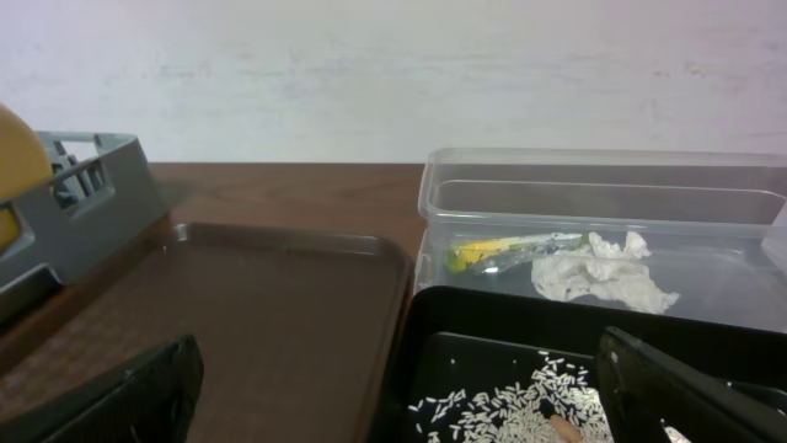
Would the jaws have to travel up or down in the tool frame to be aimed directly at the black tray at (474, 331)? down
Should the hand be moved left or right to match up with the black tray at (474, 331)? right
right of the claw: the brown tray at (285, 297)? no
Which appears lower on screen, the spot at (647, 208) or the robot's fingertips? the robot's fingertips
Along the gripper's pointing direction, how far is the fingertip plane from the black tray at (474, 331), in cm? 17.6 cm
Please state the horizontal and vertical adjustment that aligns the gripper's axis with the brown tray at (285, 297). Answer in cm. left 9.6 cm; down 14.4 cm
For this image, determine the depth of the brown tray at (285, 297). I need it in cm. 36.3 cm
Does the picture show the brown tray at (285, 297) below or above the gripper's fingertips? above
